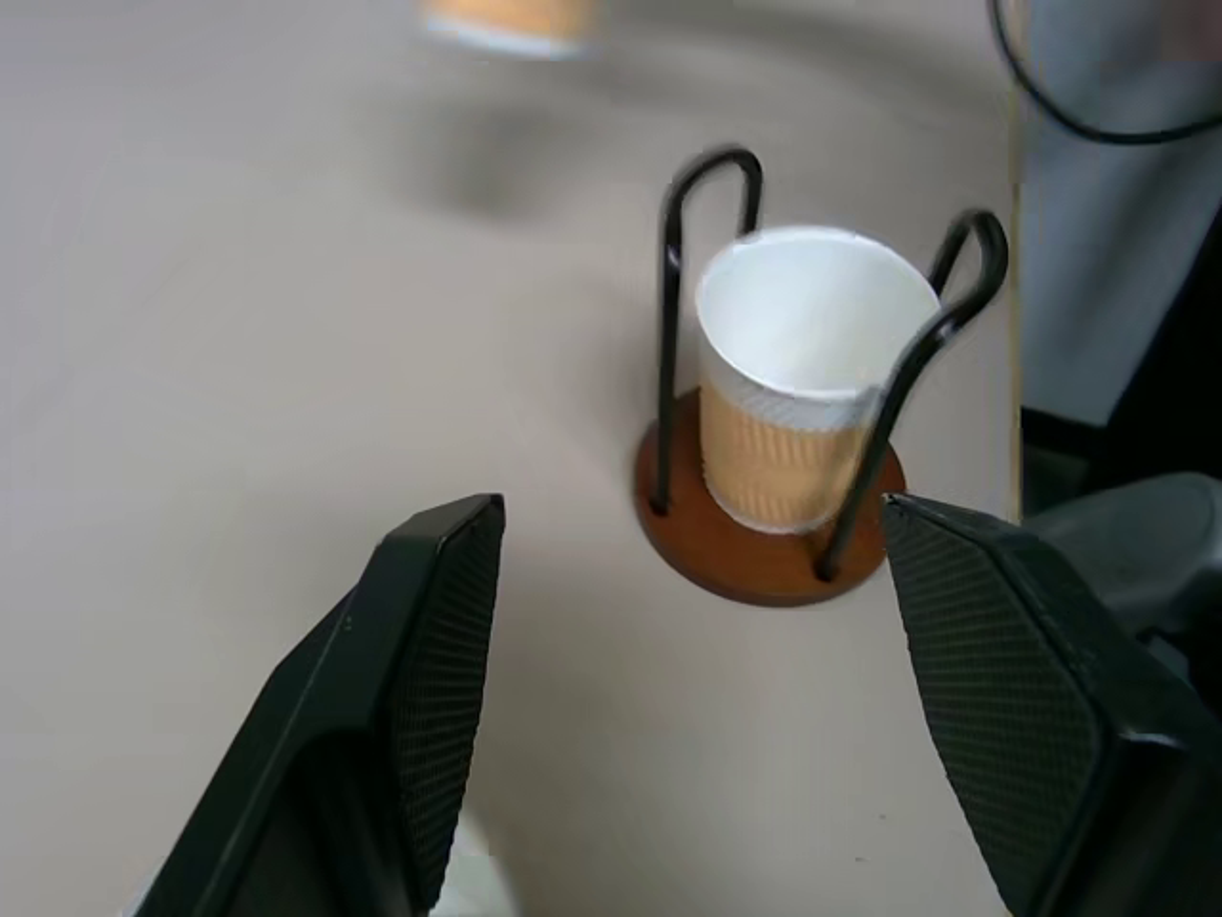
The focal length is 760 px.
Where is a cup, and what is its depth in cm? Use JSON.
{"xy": [808, 310], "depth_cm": 25.4}
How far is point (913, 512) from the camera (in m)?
0.096
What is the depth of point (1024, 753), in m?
0.068
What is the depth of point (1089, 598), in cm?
7.1
